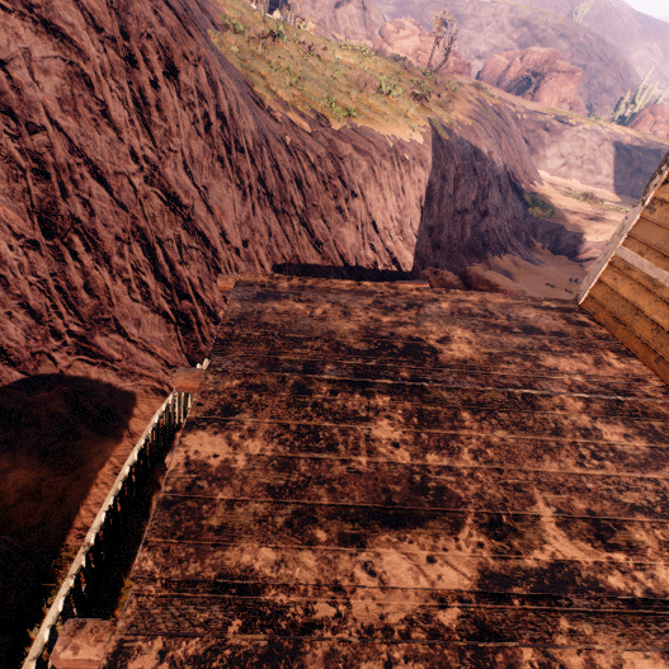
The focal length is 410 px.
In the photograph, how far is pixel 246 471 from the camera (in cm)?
259

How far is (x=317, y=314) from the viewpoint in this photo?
14.6 feet

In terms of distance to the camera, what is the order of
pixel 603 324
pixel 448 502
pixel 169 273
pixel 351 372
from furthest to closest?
pixel 169 273 > pixel 603 324 > pixel 351 372 > pixel 448 502

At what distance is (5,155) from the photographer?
24.3ft

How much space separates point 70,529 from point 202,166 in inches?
311

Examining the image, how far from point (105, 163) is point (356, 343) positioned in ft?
24.3

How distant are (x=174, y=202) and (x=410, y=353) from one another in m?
7.43

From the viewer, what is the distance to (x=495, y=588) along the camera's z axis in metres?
2.17

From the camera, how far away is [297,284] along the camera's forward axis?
501 centimetres

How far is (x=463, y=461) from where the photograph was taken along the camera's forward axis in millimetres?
2914

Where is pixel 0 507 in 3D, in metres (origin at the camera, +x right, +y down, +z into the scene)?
(-4.78, 2.47, 5.45)

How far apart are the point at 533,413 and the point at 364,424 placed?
1507 millimetres

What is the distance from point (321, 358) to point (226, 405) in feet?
3.38

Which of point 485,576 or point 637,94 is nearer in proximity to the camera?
point 485,576

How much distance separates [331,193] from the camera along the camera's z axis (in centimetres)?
1290

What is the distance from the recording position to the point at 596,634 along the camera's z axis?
6.72ft

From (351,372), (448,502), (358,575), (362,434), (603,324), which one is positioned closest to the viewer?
(358,575)

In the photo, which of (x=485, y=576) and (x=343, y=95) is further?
(x=343, y=95)

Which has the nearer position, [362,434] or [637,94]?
[362,434]

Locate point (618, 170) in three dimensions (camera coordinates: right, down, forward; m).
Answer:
(27.46, -15.74, 41.80)

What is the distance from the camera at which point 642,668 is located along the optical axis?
1960 millimetres

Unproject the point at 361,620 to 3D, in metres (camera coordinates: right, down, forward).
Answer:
(0.13, 1.42, 1.95)

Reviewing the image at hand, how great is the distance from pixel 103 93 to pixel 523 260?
2007cm
